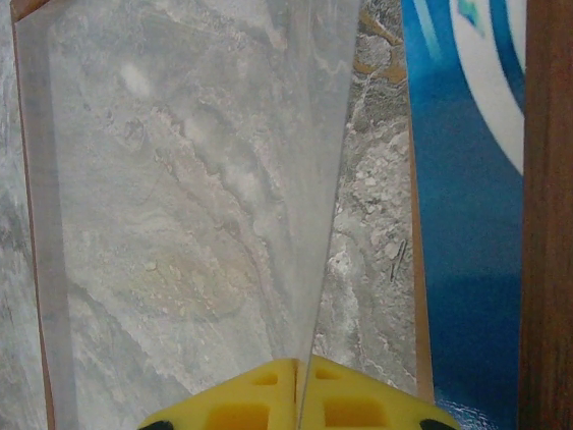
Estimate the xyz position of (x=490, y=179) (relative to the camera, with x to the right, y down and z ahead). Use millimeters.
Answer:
(43, -7, 83)

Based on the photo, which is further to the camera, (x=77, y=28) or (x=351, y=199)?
(x=77, y=28)

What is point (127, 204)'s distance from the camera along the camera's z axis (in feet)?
0.685

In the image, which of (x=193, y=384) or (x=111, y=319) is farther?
(x=111, y=319)

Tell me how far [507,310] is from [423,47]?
0.201 feet

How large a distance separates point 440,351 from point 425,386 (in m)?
0.011

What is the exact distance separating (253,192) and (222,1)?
7.0 centimetres

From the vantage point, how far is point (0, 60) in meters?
0.374

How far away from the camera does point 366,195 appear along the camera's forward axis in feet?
0.352

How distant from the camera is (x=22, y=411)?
1.398 ft

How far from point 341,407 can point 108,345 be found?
0.703ft

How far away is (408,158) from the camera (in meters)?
0.098

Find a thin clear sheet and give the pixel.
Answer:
[189, 184]

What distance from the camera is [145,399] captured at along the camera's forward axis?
0.696 ft

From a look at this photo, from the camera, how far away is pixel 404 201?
0.100 meters

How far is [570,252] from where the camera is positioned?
7.0 centimetres

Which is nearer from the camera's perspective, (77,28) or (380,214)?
(380,214)

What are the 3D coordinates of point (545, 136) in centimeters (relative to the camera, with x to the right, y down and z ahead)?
(4.8, -1.5, 7.3)
